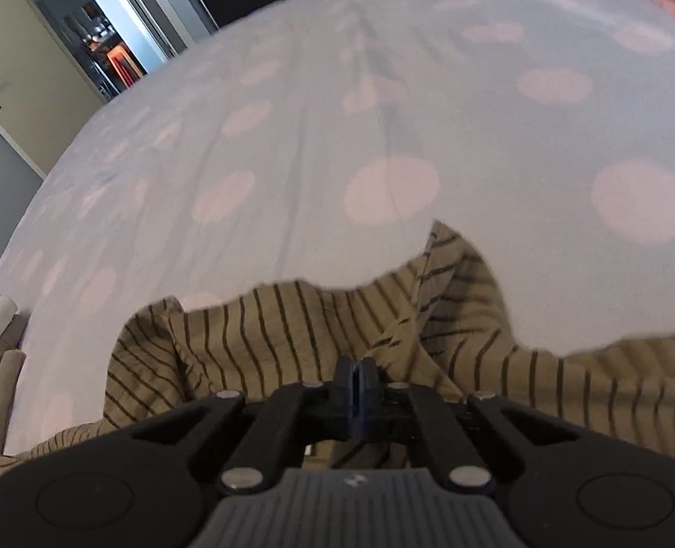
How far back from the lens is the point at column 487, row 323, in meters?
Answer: About 0.148 meters from the camera.
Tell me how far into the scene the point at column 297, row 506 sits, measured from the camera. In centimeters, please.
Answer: Somewhere near 4.9 centimeters.
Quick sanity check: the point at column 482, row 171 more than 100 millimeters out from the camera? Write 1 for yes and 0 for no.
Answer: 1
